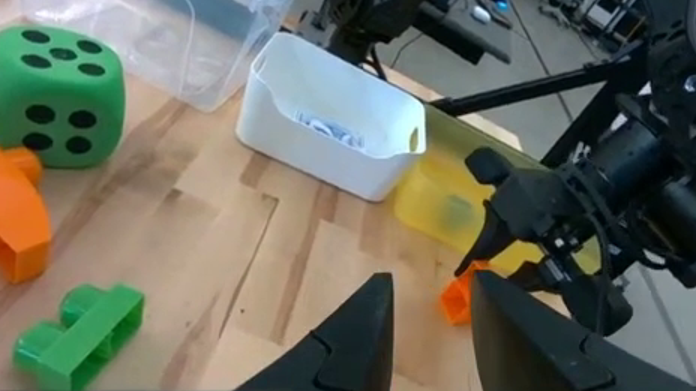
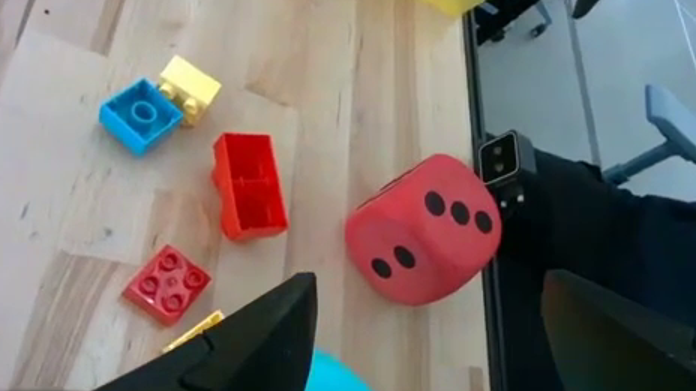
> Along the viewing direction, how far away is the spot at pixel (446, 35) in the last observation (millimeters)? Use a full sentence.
The spot at pixel (446, 35) in the last observation has a depth from the camera of 521 millimeters.
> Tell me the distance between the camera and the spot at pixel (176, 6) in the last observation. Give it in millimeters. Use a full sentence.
The distance between the lens and the spot at pixel (176, 6) in the last observation is 359 millimeters.
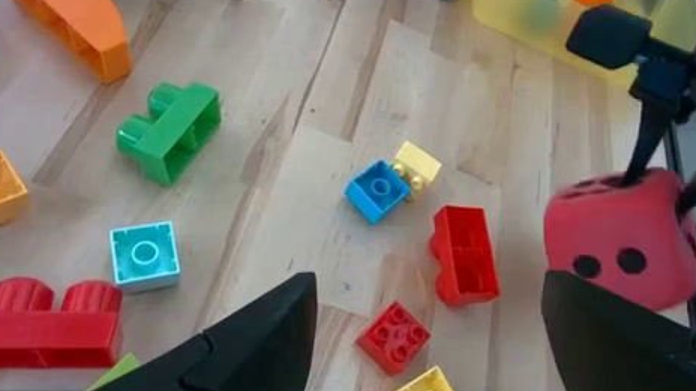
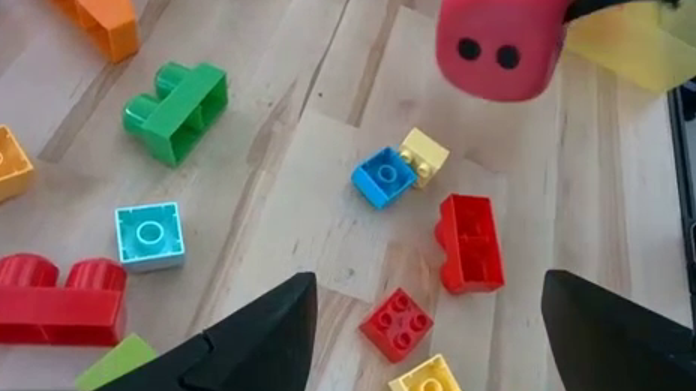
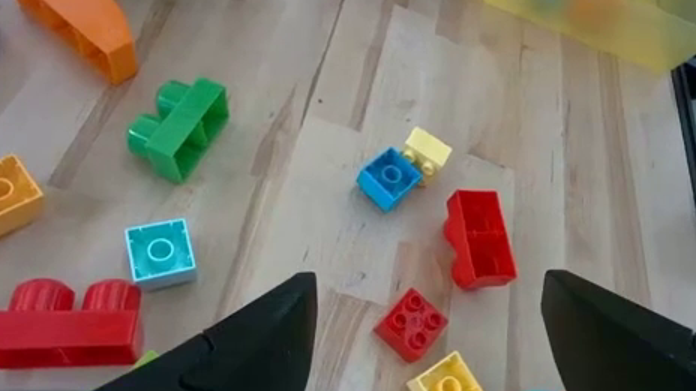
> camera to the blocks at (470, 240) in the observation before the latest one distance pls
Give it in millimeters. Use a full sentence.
The blocks at (470, 240) in the observation before the latest one appears at a camera distance of 313 millimeters.
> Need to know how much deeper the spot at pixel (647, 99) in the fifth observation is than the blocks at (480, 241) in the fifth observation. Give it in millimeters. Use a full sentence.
The depth of the spot at pixel (647, 99) in the fifth observation minus the depth of the blocks at (480, 241) in the fifth observation comes out to 165 millimeters.
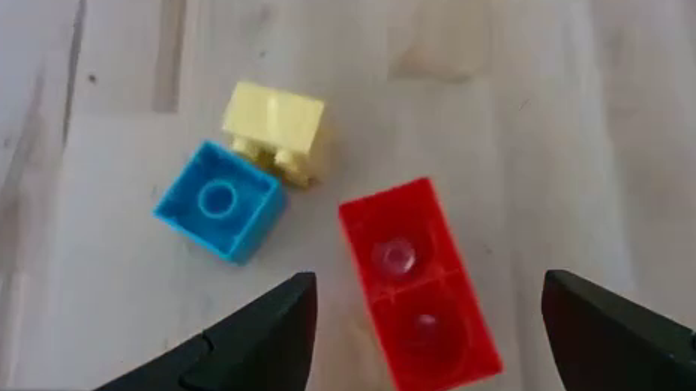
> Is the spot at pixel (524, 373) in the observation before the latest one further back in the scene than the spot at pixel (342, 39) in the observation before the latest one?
Nope.
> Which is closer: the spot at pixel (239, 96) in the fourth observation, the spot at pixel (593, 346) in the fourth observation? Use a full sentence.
Measured from the camera, the closer of the spot at pixel (239, 96) in the fourth observation and the spot at pixel (593, 346) in the fourth observation is the spot at pixel (593, 346) in the fourth observation.
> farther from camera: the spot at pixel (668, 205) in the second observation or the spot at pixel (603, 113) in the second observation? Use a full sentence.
For the spot at pixel (668, 205) in the second observation versus the spot at pixel (603, 113) in the second observation, the deeper object is the spot at pixel (603, 113) in the second observation.
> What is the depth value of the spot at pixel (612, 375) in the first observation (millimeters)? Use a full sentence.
The z-distance from the camera to the spot at pixel (612, 375) in the first observation is 58 millimeters.
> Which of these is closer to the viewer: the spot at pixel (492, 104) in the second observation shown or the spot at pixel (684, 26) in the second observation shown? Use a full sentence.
Looking at the spot at pixel (492, 104) in the second observation shown and the spot at pixel (684, 26) in the second observation shown, what sits nearer the lens is the spot at pixel (492, 104) in the second observation shown.
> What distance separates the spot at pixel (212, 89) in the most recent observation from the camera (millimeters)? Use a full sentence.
Relative to the camera, the spot at pixel (212, 89) in the most recent observation sits at a depth of 208 millimeters.
